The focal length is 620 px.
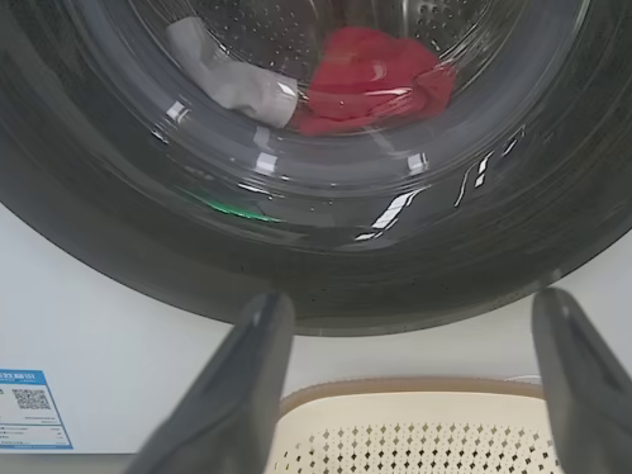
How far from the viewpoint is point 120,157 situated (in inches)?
15.63

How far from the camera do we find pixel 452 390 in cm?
52.3

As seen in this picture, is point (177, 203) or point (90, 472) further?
point (90, 472)

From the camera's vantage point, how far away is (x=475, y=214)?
39.0 centimetres

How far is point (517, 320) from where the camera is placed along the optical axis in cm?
49.7

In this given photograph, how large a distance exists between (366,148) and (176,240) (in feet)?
0.484

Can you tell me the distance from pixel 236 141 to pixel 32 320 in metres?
0.218

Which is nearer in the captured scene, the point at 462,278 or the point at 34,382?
the point at 462,278

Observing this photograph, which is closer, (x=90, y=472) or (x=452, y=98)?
(x=452, y=98)

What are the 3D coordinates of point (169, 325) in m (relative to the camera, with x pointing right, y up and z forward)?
(-0.114, -0.069, 0.509)

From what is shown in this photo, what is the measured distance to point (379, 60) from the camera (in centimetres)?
46.8

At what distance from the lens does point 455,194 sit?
1.302 ft

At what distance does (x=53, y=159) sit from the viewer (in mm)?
389

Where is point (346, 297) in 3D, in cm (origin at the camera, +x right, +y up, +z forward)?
(2.1, -4.2, 42.4)

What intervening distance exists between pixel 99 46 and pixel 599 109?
1.005ft

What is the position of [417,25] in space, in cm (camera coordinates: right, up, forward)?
(7.6, 16.0, 45.8)

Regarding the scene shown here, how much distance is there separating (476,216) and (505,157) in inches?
1.69

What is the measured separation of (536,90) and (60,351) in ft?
1.374

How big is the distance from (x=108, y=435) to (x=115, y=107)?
1.085 feet

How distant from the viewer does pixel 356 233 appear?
16.15 inches

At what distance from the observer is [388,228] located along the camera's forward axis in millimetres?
407
